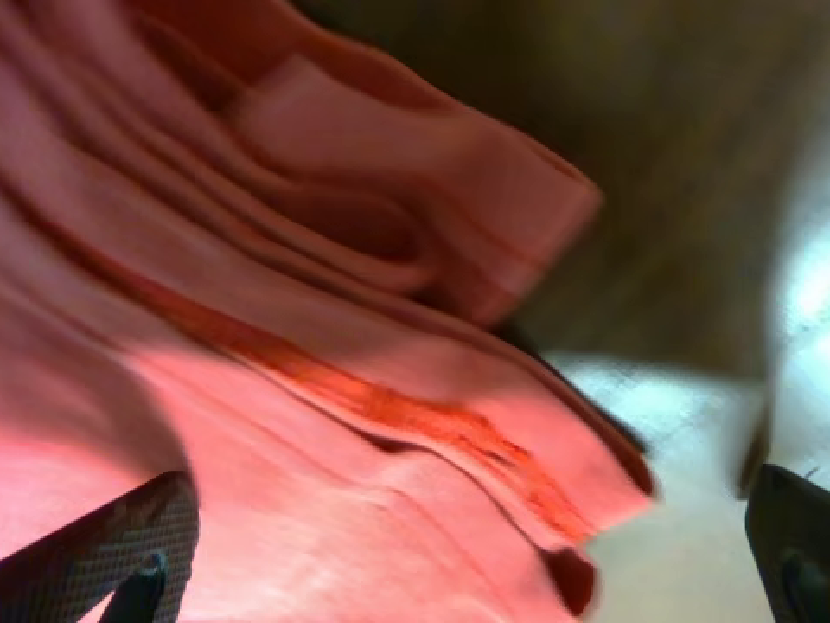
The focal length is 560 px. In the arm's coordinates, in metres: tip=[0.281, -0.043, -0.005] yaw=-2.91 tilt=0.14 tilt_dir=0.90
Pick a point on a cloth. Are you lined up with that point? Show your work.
Cloth: pixel (239, 231)
Where the gripper would land: (467, 505)
Gap right in the picture: about -0.023 m
Gap up in the picture: about 0.055 m
Picture right, in the arm's axes = (cos(yaw), sin(yaw)) = (cos(-2.91), sin(-2.91)) = (-0.973, -0.230)
Picture up, in the arm's axes = (-sin(yaw), cos(yaw)) = (0.230, -0.973)
Move = gap right * picture right + gap up * picture up = -0.023 * (-0.973, -0.230) + 0.055 * (0.230, -0.973) = (0.035, -0.048) m
New position = tip + move = (0.281, -0.043) + (0.035, -0.048) = (0.316, -0.091) m
Length of the move = sqrt(0.035^2 + (-0.048)^2) = 0.059 m
Lined up (within 0.02 m)? 0.059 >= 0.02, so no
